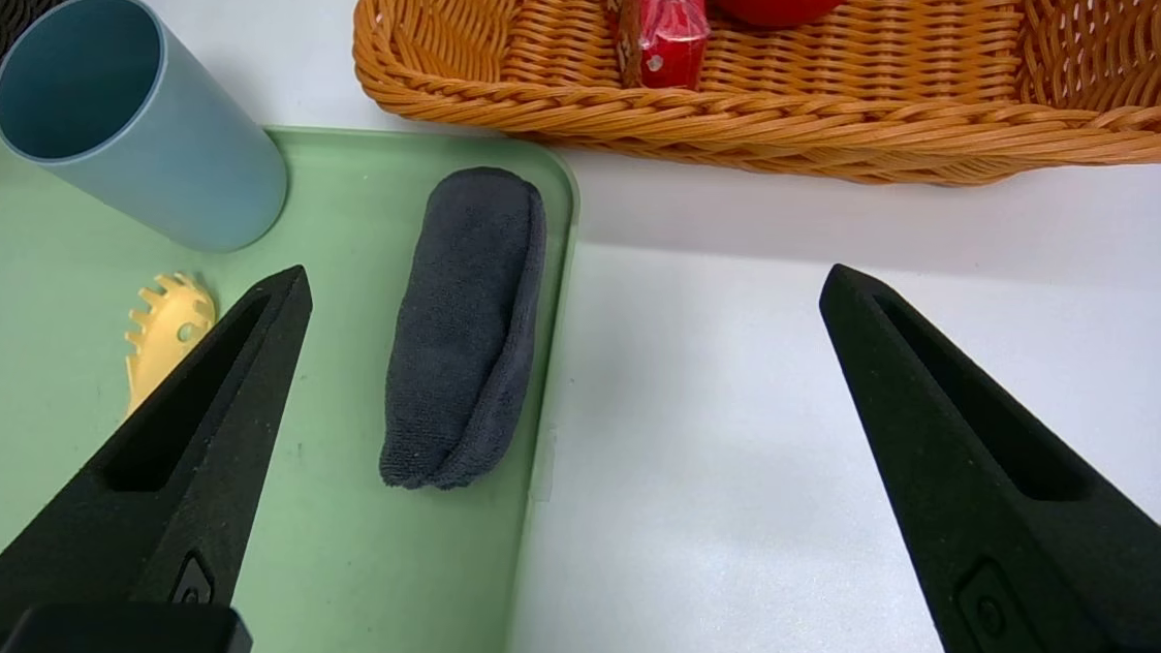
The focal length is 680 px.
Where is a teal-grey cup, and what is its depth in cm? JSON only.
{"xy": [112, 109], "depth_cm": 28.8}
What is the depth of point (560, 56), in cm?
32.2
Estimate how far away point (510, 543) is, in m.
0.271
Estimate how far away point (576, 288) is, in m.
0.304
